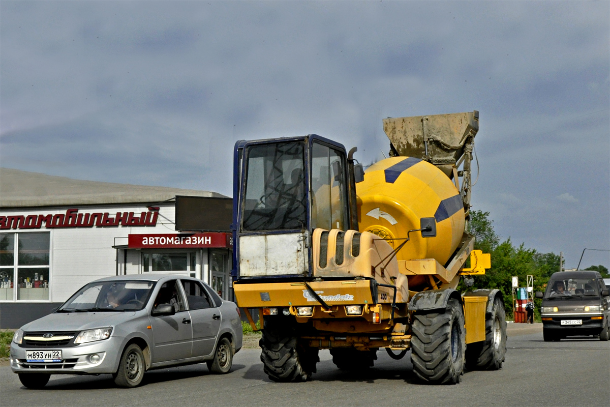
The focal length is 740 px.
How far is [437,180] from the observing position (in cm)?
1242

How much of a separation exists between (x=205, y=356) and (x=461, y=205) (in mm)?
5221

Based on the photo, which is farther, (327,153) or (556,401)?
(327,153)

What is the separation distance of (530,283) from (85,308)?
60.6 metres

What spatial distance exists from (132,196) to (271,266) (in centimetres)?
2345

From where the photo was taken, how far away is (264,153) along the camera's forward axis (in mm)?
10148

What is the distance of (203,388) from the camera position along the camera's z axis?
10.4 meters

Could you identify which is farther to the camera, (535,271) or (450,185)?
(535,271)

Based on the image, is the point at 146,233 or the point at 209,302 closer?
the point at 209,302

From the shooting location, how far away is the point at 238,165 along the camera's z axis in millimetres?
10203

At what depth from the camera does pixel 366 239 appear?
31.7 feet

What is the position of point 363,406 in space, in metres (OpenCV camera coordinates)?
(0.67, 2.29, 8.34)

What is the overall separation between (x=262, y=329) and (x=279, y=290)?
1.21 m

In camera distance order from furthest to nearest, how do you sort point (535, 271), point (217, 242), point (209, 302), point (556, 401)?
point (535, 271), point (217, 242), point (209, 302), point (556, 401)

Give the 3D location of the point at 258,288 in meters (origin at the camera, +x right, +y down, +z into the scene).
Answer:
(-0.62, 1.14, 9.83)

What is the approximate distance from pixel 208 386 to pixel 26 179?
134ft

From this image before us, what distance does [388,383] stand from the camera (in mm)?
10680

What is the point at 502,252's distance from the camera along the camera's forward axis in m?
76.8

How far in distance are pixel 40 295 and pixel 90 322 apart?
24747 millimetres

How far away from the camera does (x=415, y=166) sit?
12.4m

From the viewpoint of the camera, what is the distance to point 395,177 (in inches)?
463

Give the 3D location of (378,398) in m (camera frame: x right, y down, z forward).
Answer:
(0.90, 2.39, 9.06)

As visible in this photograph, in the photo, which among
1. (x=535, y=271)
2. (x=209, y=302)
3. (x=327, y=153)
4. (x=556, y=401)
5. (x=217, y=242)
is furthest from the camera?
(x=535, y=271)
